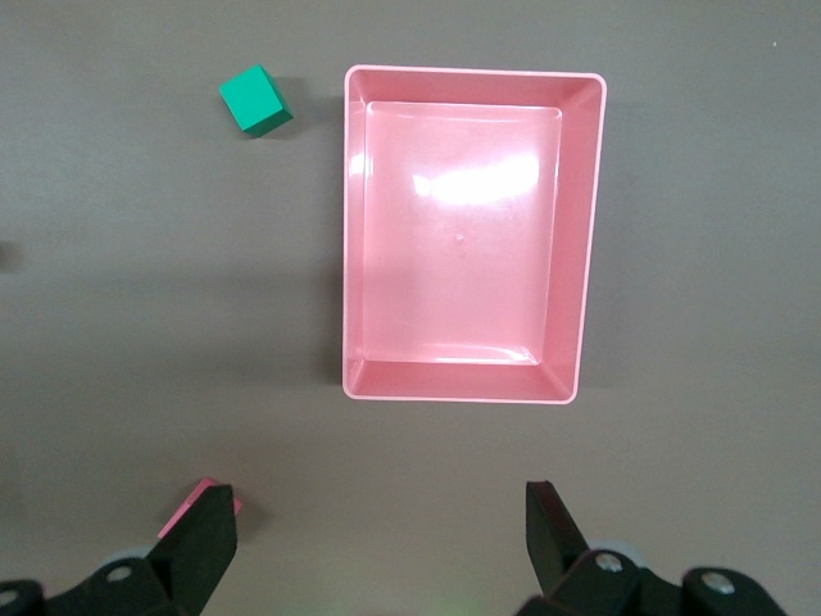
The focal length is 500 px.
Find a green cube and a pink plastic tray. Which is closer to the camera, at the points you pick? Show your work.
Green cube: pixel (254, 102), depth ~ 50.1 cm
Pink plastic tray: pixel (471, 166), depth ~ 56.3 cm
Depths: 50.1 < 56.3
Answer: green cube
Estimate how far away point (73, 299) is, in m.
0.591
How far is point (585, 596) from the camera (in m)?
0.093
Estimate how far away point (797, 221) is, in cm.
57.8
